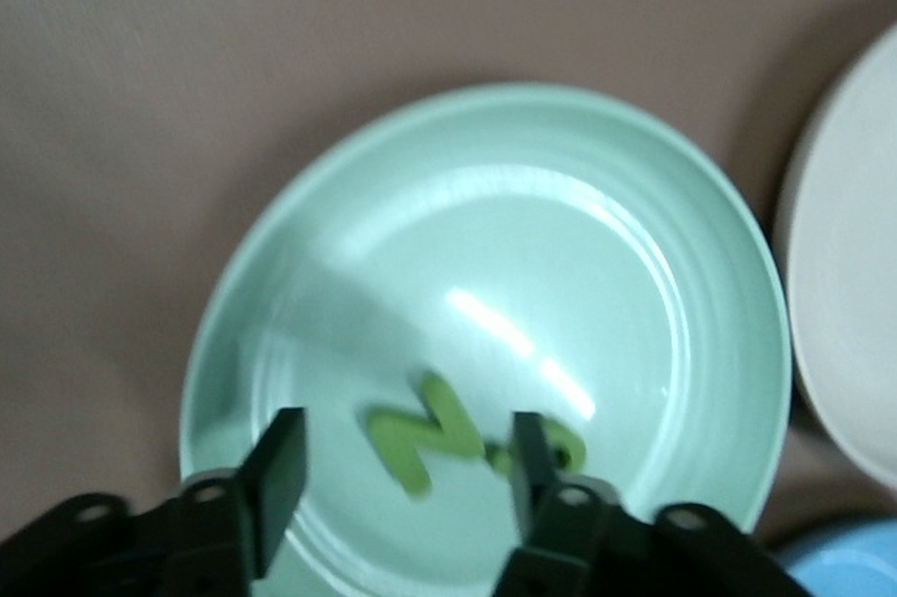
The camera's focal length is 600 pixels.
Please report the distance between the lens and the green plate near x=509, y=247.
20.0 cm
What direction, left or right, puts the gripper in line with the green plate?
right
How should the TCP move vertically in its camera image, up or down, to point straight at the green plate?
up
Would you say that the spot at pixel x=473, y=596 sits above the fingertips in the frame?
no
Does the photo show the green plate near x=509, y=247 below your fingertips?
no
